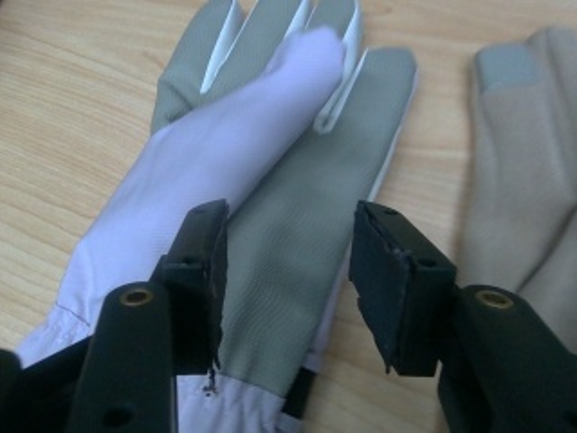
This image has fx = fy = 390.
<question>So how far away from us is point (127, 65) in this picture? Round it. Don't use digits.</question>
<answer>eight inches</answer>
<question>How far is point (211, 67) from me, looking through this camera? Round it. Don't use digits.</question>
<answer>seven inches</answer>
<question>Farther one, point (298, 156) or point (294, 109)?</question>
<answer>point (298, 156)</answer>
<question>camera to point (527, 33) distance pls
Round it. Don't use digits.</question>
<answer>eight inches</answer>
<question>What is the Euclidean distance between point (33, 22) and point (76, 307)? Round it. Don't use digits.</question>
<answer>eight inches</answer>
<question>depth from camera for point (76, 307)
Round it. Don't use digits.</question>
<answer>five inches</answer>
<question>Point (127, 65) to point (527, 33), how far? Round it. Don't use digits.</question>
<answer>eight inches</answer>
